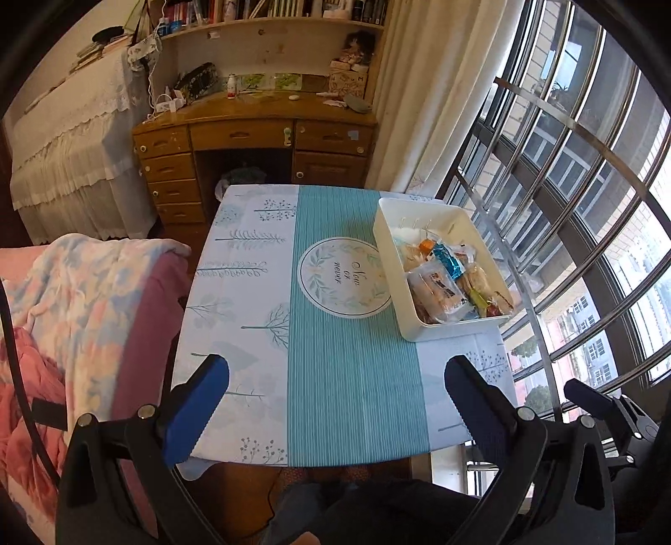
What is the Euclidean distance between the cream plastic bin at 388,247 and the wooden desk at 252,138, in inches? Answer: Approximately 34.8 inches.
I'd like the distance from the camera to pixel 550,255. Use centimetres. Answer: Approximately 44.1 centimetres.
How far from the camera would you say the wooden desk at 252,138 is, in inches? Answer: Approximately 38.7 inches.
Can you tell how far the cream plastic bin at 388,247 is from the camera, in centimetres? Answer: Approximately 51.2 centimetres.
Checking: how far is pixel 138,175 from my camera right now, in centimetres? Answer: Approximately 104.0 centimetres.
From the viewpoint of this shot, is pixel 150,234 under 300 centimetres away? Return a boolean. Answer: True
